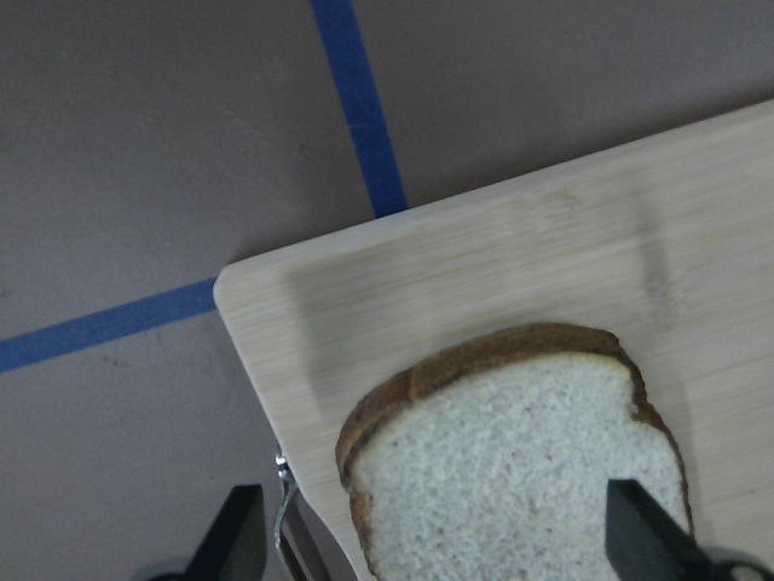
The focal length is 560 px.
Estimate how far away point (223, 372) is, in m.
0.18
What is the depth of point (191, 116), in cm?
14.8
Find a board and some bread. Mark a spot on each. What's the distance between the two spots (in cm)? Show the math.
Board: pixel (641, 241), depth ≈ 15.6 cm
Bread: pixel (477, 460), depth ≈ 16.7 cm
Gap across the image ≈ 7.8 cm
Depth gap = 16.7 − 15.6 = 1.1 cm
Distance = √(gap across the image² + depth gap²) = √(7.8² + 1.1²) = 7.9 cm
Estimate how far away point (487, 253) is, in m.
0.15
